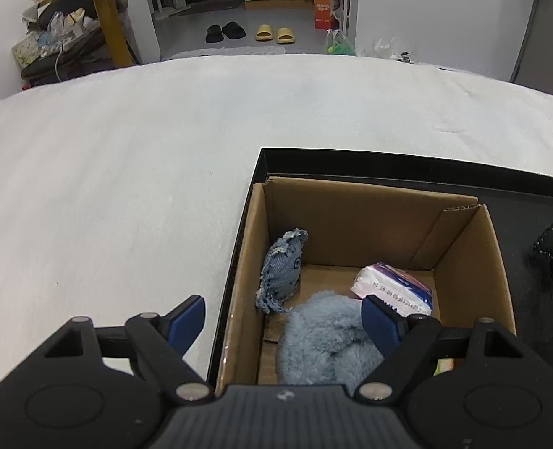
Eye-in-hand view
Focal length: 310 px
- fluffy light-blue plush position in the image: x=326, y=336
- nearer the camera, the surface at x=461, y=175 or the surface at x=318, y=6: the surface at x=461, y=175
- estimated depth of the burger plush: no burger plush visible
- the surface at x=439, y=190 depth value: 0.302 meters
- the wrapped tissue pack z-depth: 0.174 meters
